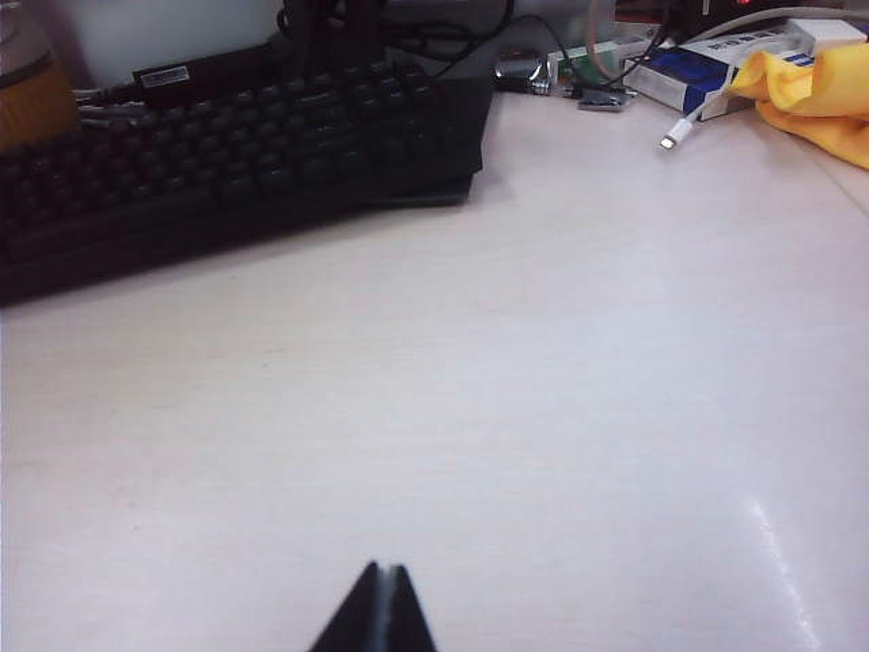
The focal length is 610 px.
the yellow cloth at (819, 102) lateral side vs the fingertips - Right
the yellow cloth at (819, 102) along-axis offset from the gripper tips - 14.0 inches
